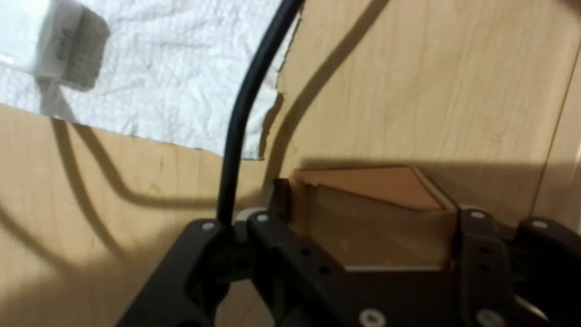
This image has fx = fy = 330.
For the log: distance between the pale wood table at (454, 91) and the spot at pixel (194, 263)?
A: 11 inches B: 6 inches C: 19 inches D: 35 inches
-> B: 6 inches
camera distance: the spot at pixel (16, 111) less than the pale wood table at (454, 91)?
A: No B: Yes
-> B: Yes
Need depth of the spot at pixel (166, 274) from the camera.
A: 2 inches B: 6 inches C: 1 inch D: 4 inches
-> D: 4 inches
